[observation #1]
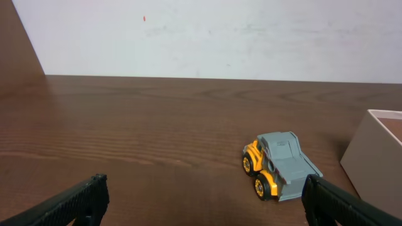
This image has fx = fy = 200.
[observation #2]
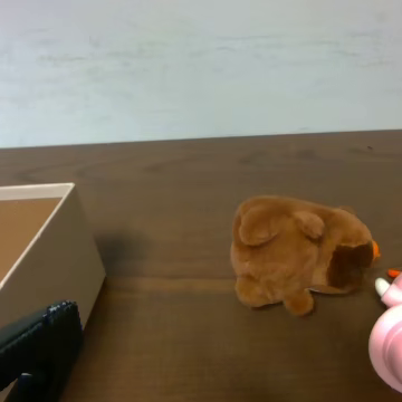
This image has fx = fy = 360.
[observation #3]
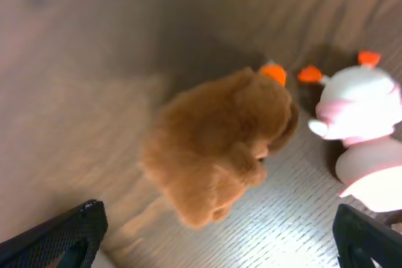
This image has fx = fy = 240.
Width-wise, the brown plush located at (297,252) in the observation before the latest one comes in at 4.4 inches.
